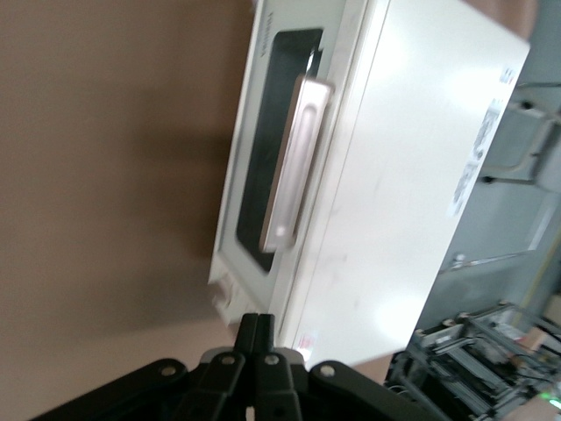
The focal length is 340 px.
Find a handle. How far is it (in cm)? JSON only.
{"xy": [312, 94], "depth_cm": 23.6}
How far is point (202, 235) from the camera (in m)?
0.45
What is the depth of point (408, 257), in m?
0.34
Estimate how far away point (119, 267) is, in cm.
40.7
